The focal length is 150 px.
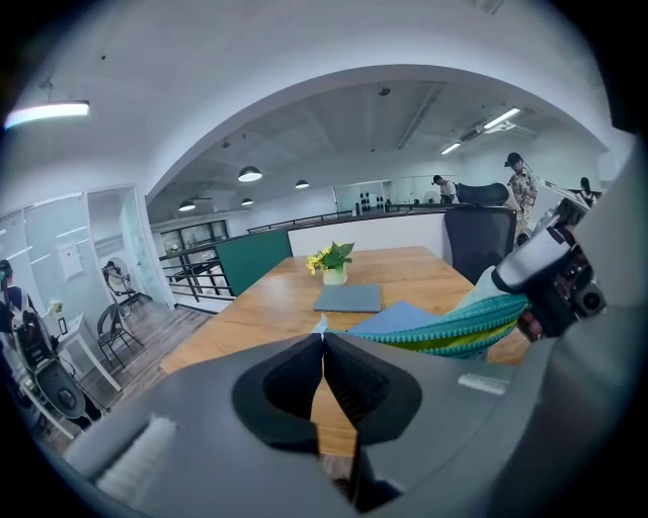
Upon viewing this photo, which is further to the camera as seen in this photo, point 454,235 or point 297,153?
point 297,153

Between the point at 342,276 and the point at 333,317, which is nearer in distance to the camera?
the point at 333,317

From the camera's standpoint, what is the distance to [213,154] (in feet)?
8.907

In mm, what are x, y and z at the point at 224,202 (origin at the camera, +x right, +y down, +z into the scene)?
(-3579, -1972, 4733)

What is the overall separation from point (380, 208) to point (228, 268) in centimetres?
482.1

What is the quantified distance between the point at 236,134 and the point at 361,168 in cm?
375.4

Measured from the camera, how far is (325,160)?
4.613m

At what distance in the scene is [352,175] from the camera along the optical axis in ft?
15.232

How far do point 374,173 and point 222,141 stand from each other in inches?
171.60

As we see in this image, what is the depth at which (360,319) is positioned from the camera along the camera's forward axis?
0.416 m

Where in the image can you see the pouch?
(446, 329)

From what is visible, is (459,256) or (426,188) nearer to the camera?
(459,256)

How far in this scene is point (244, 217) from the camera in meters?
5.454

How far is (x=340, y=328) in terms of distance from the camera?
1.299 ft

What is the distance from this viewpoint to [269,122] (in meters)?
2.474

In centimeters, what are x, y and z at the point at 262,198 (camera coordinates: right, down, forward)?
(-228.9, -220.0, 525.5)

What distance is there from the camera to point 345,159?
4.515m

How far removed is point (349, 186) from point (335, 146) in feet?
4.474
